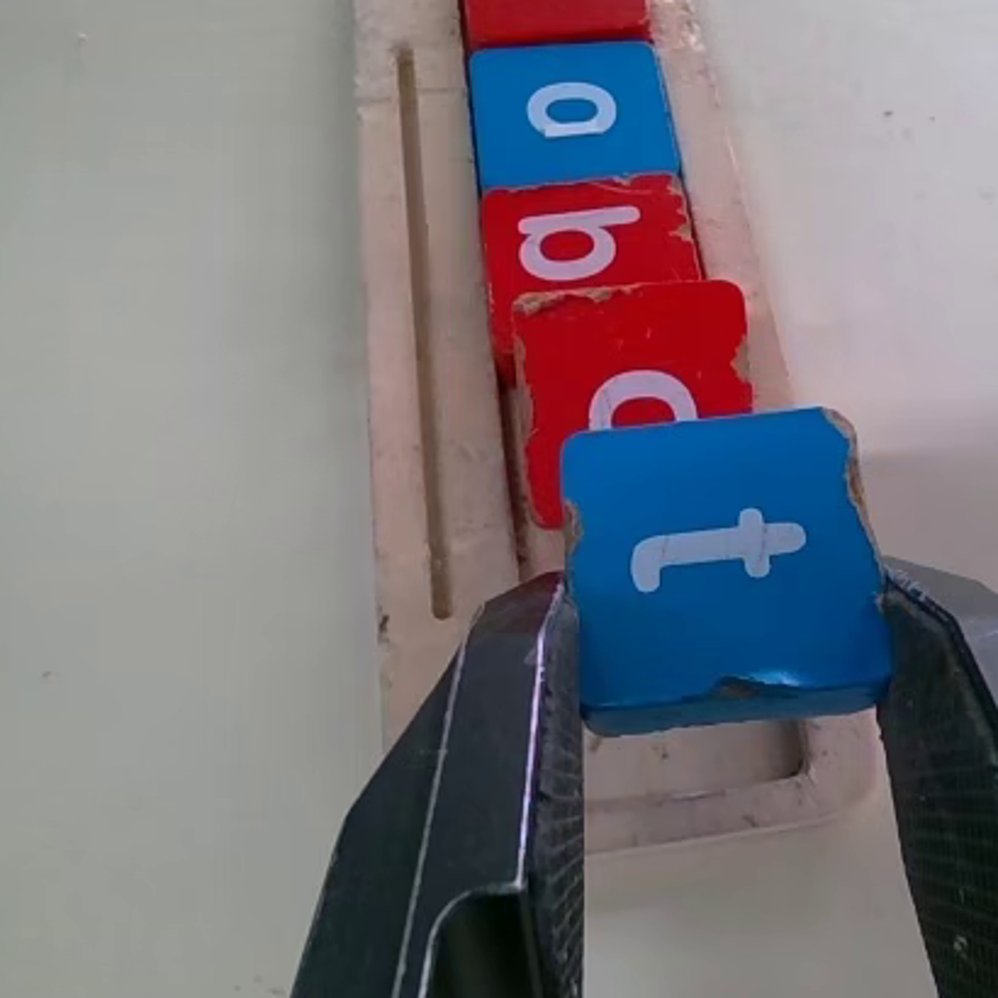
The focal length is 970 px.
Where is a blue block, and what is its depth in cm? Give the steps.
Position in the image: (726, 578)
Endpoints: (569, 586), (877, 555)
Size in the image = √((877 − 569)² + (586 − 555)²) = 310 px
Actual size ≈ 3.0 cm
Distance from the camera = focal length × actual size / size in the image = 970 × 3.0 / 310 = 9.4 cm
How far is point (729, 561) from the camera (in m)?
0.095
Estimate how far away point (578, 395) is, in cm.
12.6
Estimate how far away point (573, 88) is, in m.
0.159
